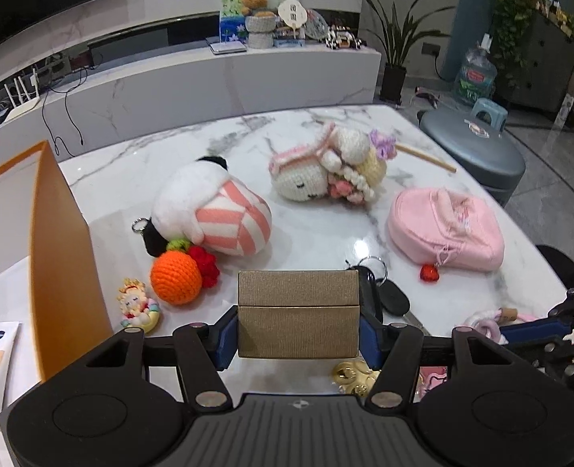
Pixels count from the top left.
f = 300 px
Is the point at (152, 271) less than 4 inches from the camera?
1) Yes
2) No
2
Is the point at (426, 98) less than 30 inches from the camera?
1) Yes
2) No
2
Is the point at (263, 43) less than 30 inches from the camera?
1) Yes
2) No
2
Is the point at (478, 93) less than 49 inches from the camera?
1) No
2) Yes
1
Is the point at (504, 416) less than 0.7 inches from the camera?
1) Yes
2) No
2
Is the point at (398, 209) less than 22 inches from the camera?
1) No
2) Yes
2
